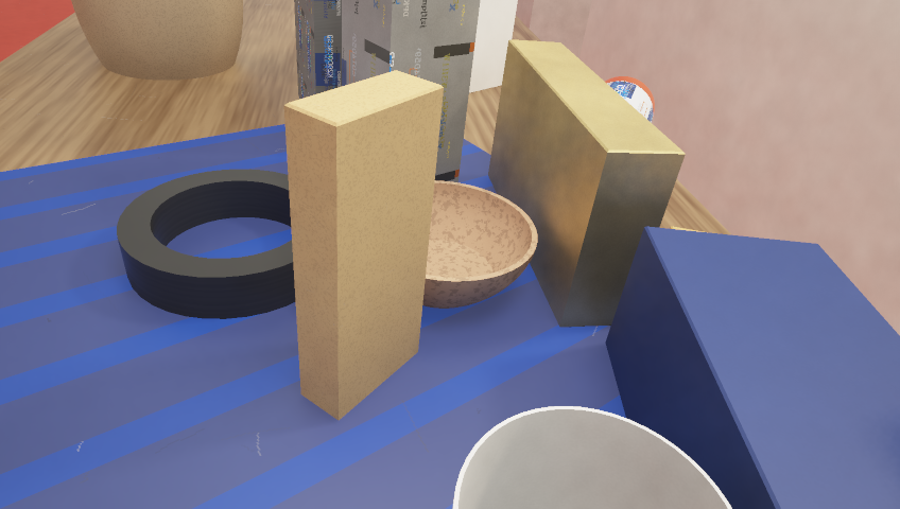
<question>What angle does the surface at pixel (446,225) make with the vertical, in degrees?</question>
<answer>39</answer>
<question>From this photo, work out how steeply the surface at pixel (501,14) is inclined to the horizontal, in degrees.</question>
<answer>90</answer>
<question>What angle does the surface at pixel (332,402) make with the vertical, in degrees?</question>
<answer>0</answer>
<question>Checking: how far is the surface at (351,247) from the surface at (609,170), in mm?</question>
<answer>115</answer>
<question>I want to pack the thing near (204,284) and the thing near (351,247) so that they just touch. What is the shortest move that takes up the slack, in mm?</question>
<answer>45</answer>
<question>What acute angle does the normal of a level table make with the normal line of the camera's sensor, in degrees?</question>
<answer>56</answer>
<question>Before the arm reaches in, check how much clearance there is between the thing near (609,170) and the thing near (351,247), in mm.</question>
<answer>73</answer>
